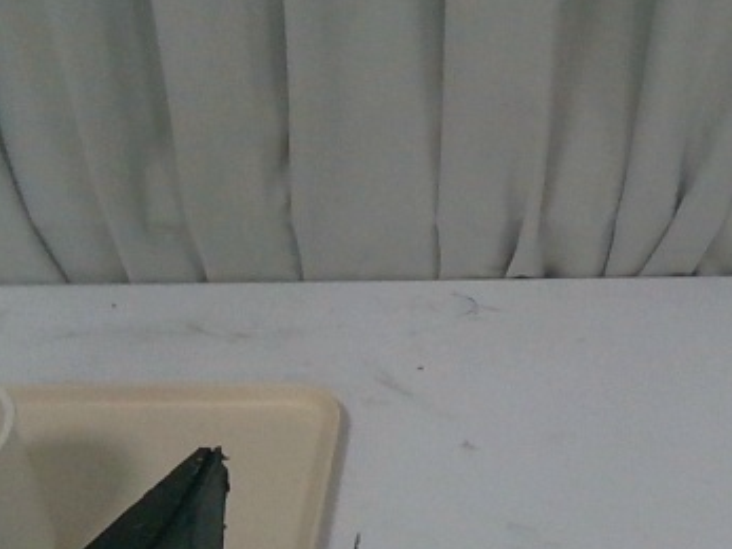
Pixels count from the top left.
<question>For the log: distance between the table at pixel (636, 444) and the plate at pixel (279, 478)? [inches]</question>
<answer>approx. 8.0 inches</answer>
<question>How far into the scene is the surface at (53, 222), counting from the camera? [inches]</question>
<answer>approx. 24.7 inches</answer>
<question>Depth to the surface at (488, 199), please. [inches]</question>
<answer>approx. 22.5 inches</answer>
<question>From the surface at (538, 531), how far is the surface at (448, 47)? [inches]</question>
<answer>approx. 11.1 inches</answer>
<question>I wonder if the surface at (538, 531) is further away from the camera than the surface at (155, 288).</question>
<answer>no</answer>
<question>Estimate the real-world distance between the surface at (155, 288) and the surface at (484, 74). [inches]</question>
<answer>approx. 11.9 inches</answer>
